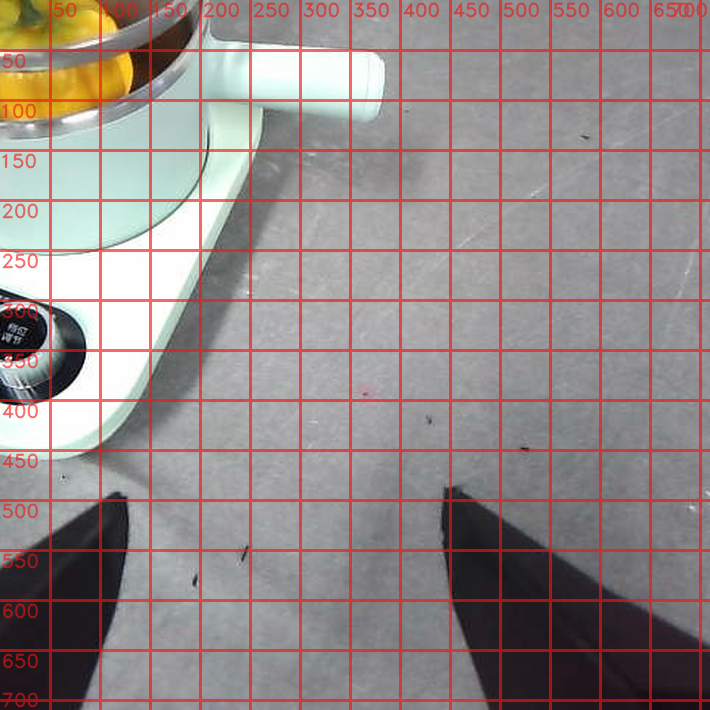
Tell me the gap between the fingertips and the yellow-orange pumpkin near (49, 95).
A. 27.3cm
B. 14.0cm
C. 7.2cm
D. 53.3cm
A.
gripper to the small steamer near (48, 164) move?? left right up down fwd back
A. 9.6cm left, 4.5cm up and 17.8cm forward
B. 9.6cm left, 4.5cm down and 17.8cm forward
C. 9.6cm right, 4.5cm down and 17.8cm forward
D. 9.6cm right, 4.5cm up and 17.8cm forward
A.
